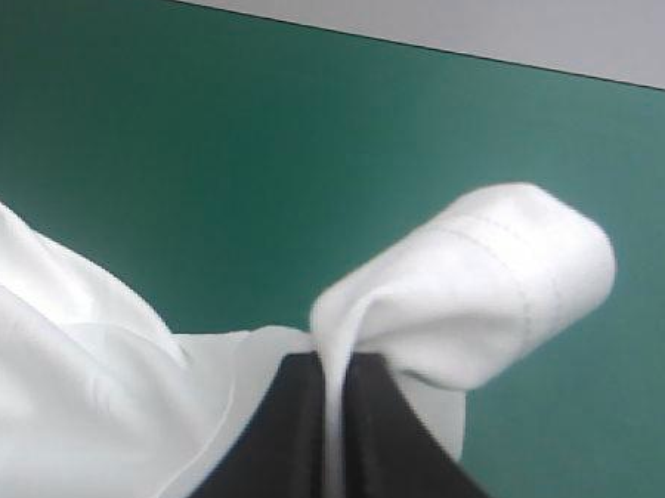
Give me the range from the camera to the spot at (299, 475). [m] 0.084
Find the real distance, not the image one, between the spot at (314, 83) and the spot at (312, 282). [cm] 17.6
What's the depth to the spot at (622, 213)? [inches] 17.1
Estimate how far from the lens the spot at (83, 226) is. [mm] 452
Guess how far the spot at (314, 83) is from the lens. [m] 0.524
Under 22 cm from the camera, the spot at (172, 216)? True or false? False.
